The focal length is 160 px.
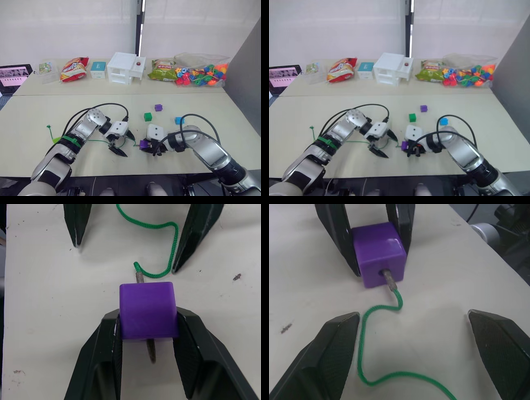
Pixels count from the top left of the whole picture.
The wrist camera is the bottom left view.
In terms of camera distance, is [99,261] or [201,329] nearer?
[201,329]

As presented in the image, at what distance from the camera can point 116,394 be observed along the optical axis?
0.066 m

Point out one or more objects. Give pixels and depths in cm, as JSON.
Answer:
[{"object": "purple block", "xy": [147, 310], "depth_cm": 8.0}]

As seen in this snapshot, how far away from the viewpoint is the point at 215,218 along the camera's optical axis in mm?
92

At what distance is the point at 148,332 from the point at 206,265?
0.075 meters

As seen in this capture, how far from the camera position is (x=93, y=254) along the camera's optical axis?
12.3cm

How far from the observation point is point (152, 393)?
0.072 metres

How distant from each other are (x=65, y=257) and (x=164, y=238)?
78mm

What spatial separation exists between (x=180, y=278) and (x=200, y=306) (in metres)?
0.023

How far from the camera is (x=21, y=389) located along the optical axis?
0.096 meters

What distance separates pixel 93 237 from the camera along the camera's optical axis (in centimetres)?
12.9

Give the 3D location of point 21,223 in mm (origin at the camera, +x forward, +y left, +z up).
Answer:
(134, 93, 65)

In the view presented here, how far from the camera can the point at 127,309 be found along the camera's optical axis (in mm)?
81

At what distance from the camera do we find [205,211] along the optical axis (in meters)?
0.090

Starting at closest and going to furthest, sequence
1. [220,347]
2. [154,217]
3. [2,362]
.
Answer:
[220,347]
[2,362]
[154,217]

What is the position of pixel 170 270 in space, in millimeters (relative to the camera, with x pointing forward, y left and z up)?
(116, -29, 22)

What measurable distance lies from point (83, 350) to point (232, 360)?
5.8cm

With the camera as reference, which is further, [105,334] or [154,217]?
[154,217]
